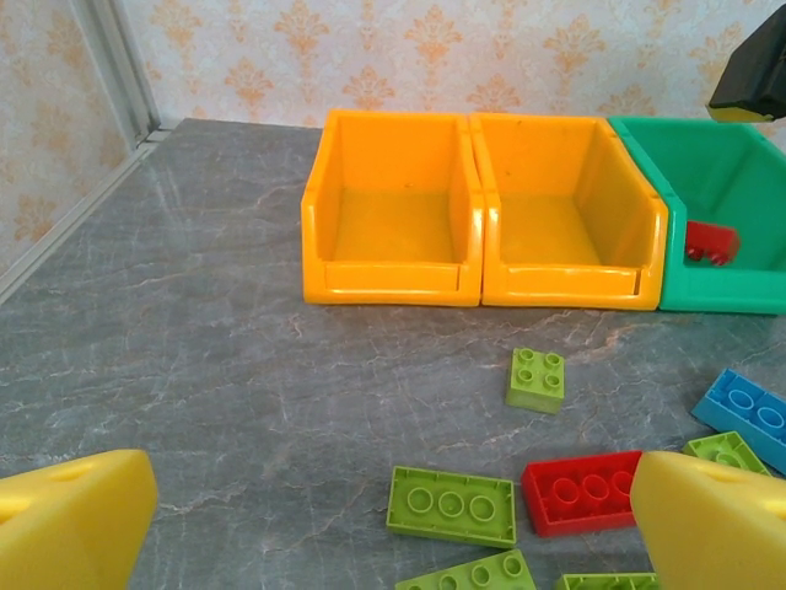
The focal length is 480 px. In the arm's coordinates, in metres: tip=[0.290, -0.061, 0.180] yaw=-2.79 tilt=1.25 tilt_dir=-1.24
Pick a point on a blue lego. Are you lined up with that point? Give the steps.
Blue lego: pixel (735, 405)
Spot straight below the gripper: below the image
Gap right in the image ≈ 0.206 m
Gap up in the image ≈ 0.115 m
Image right, in the arm's axes = (cos(yaw), sin(yaw)) = (cos(-2.79), sin(-2.79)) = (-0.939, -0.344)
Image up, in the arm's axes = (-sin(yaw), cos(yaw)) = (0.344, -0.939)
Move = gap right * image right + gap up * image up = 0.206 * (-0.939, -0.344) + 0.115 * (0.344, -0.939) = (-0.154, -0.179) m
Goal = tip + move = (0.290, -0.061) + (-0.154, -0.179) = (0.136, -0.240) m
Distance to move = sqrt((-0.154)^2 + (-0.179)^2) = 0.236 m
Lined up (within 0.02 m)? 0.236 >= 0.02, so no
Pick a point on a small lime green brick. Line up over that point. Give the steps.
Small lime green brick: pixel (536, 386)
Spot straight below the gripper: below the image
Gap right in the image ≈ 0.093 m
Gap up in the image ≈ 0.129 m
Image right, in the arm's axes = (cos(yaw), sin(yaw)) = (cos(-2.79), sin(-2.79)) = (-0.939, -0.344)
Image up, in the arm's axes = (-sin(yaw), cos(yaw)) = (0.344, -0.939)
Move = gap right * image right + gap up * image up = 0.093 * (-0.939, -0.344) + 0.129 * (0.344, -0.939) = (-0.043, -0.153) m
Goal = tip + move = (0.290, -0.061) + (-0.043, -0.153) = (0.247, -0.214) m
Distance to move = sqrt((-0.043)^2 + (-0.153)^2) = 0.159 m
Lined up already (within 0.02 m)? 0.159 >= 0.02, so no
